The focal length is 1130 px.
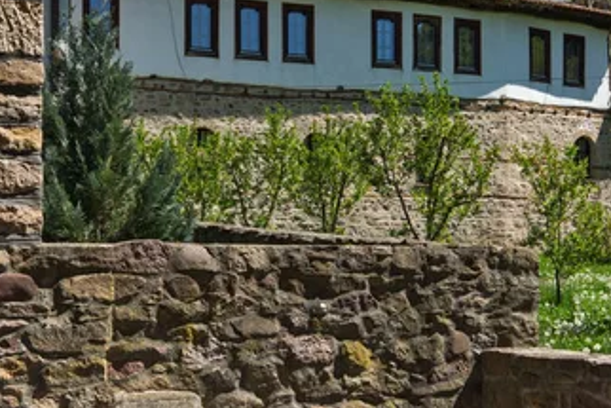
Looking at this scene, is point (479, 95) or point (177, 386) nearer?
point (177, 386)

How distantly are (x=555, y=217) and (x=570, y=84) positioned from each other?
16.2 metres

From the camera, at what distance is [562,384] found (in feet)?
21.7

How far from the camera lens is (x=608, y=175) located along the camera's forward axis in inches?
1286

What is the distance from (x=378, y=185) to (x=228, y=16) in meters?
7.00

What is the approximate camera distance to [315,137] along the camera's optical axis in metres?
21.9

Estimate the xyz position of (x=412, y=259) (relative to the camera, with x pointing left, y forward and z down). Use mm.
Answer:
(-650, 6892, 333)

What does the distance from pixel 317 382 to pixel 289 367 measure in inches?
8.5

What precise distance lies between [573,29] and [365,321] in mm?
26366

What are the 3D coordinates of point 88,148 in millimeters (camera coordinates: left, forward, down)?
(2266, 11788, -574)

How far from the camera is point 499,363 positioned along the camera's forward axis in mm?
7047

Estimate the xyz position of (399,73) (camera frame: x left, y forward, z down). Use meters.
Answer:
(-2.35, 28.40, -3.28)

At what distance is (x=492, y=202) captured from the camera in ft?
98.4

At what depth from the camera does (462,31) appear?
1164 inches

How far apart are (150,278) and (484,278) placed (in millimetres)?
2243

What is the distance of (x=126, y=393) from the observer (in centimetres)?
589

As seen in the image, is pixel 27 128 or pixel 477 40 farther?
pixel 477 40

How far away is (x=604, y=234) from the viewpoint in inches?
654

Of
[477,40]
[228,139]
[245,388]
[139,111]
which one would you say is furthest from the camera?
[477,40]

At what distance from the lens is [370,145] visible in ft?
71.1

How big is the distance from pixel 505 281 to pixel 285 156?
47.9 ft

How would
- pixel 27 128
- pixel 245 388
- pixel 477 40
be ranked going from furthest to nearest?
pixel 477 40
pixel 245 388
pixel 27 128
